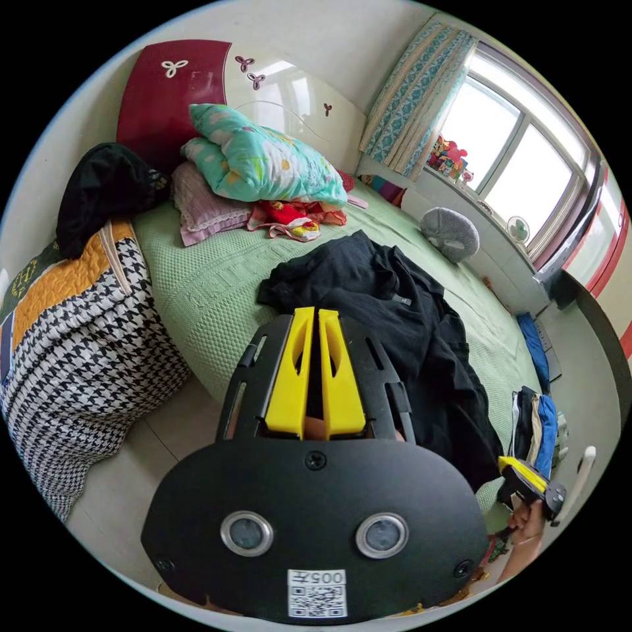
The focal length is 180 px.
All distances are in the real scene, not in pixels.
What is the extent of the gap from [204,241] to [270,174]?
167 millimetres

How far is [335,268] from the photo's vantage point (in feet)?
0.92

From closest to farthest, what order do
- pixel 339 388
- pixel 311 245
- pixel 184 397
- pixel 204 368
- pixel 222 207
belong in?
pixel 339 388, pixel 204 368, pixel 222 207, pixel 311 245, pixel 184 397

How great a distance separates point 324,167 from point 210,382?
1.734 ft

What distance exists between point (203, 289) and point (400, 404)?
27.5 centimetres

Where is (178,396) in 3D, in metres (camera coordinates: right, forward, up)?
(-0.436, 0.445, -0.245)

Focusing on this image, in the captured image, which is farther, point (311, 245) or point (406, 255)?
point (406, 255)

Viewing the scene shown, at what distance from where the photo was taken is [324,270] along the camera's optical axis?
267 millimetres

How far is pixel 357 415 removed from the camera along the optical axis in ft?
0.21

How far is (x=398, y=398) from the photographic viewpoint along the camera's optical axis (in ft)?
0.22

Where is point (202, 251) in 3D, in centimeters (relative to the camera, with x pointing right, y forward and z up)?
(-19.7, 26.7, 11.2)

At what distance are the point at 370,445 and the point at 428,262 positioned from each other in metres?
0.79

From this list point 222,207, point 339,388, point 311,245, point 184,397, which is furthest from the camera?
point 184,397

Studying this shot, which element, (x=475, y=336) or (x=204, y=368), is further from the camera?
(x=475, y=336)

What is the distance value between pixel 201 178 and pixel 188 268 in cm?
20.4

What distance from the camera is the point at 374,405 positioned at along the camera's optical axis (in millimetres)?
67

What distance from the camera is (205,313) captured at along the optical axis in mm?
226

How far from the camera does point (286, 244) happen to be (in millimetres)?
365

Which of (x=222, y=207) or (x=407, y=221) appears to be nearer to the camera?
(x=222, y=207)

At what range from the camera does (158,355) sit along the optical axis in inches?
11.46

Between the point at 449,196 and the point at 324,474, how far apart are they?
60.79 inches

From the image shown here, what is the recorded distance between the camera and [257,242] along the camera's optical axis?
339 millimetres

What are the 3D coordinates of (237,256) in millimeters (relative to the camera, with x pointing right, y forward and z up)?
(-141, 297, 108)
